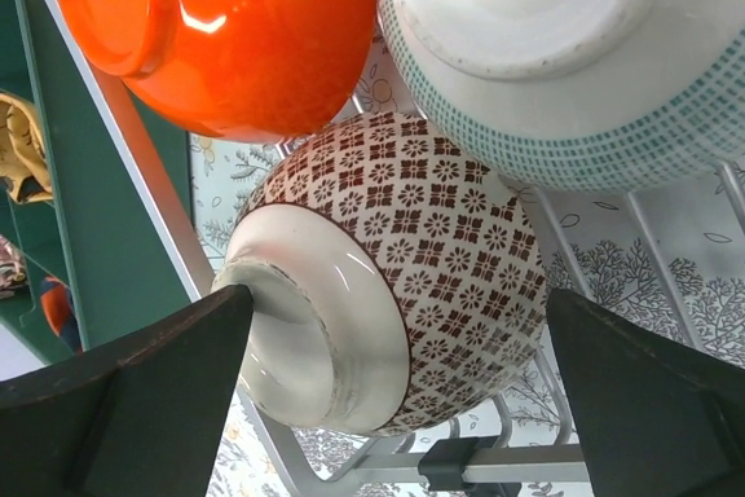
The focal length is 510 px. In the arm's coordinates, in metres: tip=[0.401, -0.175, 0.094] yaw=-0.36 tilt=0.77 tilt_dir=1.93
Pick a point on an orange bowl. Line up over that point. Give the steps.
Orange bowl: at (226, 20)
Spot straight below the gripper: (399, 299)
Gap right in the image ≈ -0.047 m
Gap up in the image ≈ 0.077 m
Image right, in the arm's axes = (cos(yaw), sin(yaw)) = (cos(-0.36), sin(-0.36)) = (0.936, -0.352)
Image up, in the arm's axes = (-sin(yaw), cos(yaw)) = (0.352, 0.936)
Move = gap right × image right + gap up × image up = -0.047 × (0.936, -0.352) + 0.077 × (0.352, 0.936) = (-0.017, 0.089) m
Goal = tip + move = (0.401, -0.175) + (-0.017, 0.089) = (0.384, -0.086) m
Length of the move = √((-0.017)² + 0.089²) = 0.091 m
Already lined up (within 0.02 m)? 0.091 ≥ 0.02, so no
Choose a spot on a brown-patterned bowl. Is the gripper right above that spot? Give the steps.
Brown-patterned bowl: at (426, 227)
Spot straight below the gripper: (399, 299)
Gap right in the image ≈ 0.011 m
Gap up in the image ≈ 0.025 m
Image right, in the arm's axes = (cos(yaw), sin(yaw)) = (cos(-0.36), sin(-0.36)) = (0.936, -0.352)
Image up, in the arm's axes = (-sin(yaw), cos(yaw)) = (0.352, 0.936)
Move = gap right × image right + gap up × image up = 0.011 × (0.936, -0.352) + 0.025 × (0.352, 0.936) = (0.019, 0.020) m
Goal = tip + move = (0.401, -0.175) + (0.019, 0.020) = (0.420, -0.155) m
Length of the move = √(0.019² + 0.020²) = 0.028 m
Lined up (within 0.02 m)? 0.028 ≥ 0.02, so no
